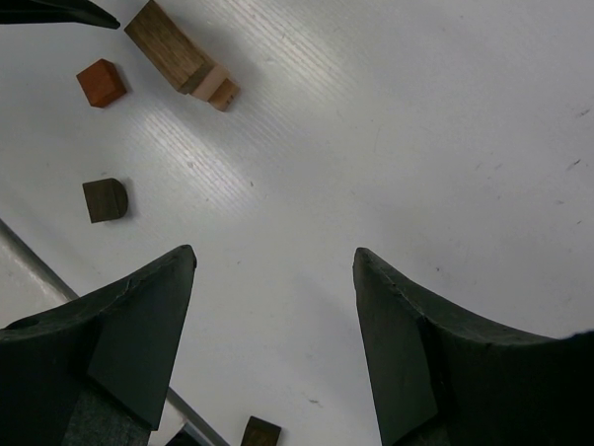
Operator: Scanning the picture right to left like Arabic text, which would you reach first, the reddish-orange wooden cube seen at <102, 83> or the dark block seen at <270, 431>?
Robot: the dark block
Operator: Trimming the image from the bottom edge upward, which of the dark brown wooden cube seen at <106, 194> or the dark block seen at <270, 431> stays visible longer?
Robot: the dark brown wooden cube
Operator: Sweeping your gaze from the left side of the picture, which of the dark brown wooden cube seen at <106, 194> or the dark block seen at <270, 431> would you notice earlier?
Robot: the dark brown wooden cube
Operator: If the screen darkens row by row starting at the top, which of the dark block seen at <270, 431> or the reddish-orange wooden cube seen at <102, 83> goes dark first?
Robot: the reddish-orange wooden cube
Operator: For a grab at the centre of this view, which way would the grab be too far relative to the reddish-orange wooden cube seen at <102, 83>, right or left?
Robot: right
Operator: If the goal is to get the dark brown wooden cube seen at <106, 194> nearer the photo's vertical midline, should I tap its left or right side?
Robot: left
